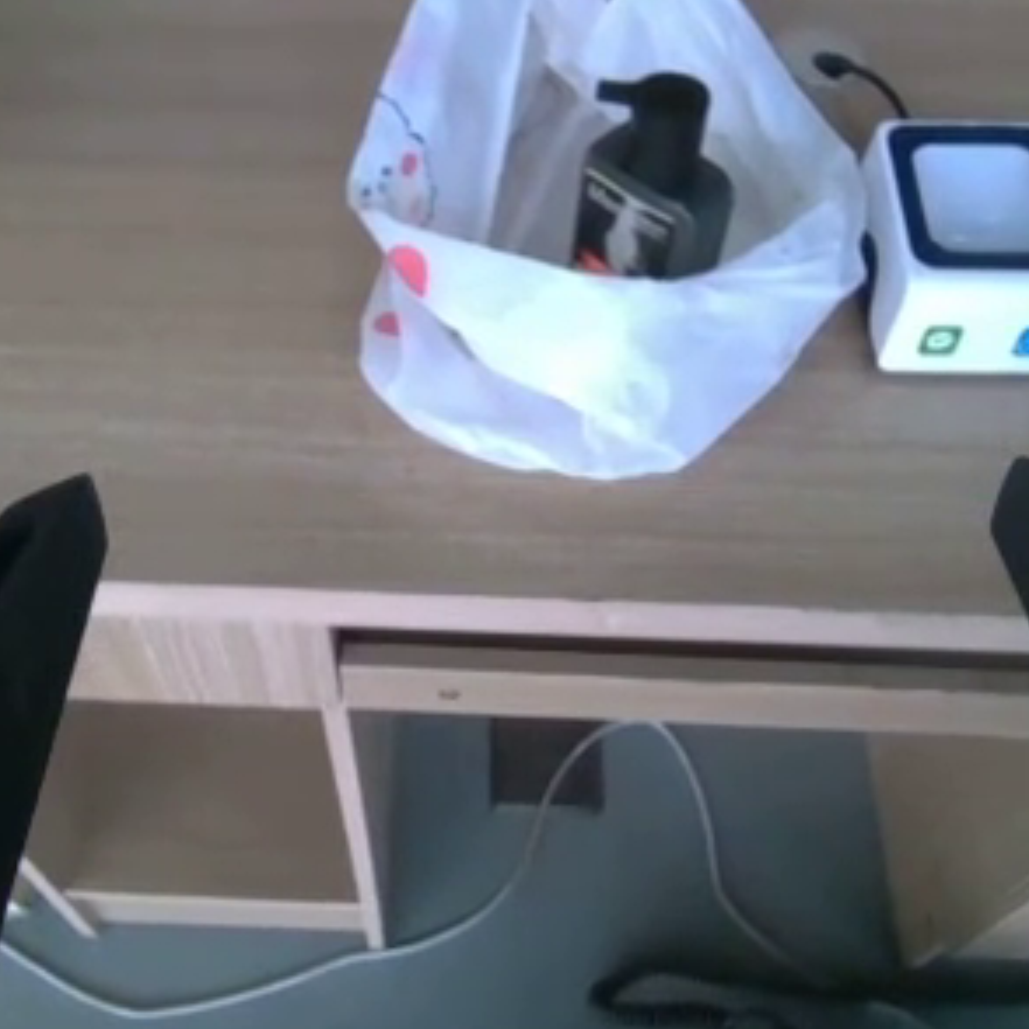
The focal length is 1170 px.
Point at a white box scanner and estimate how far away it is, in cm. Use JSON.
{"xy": [985, 250], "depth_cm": 52.1}
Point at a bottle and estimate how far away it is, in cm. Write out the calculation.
Pixel: (652, 190)
Edge pixels: (587, 166), (729, 186)
Apparent size = √((729 − 587)² + (186 − 166)²) = 143 px
Real size ≈ 5.9 cm
Depth = focal length × real size ÷ apparent size = 1170 × 5.9 ÷ 143 = 48.3 cm
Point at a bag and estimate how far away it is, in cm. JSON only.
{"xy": [565, 372], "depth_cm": 46.5}
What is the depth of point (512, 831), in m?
1.153
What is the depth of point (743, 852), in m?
1.144
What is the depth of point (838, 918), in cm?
111.0
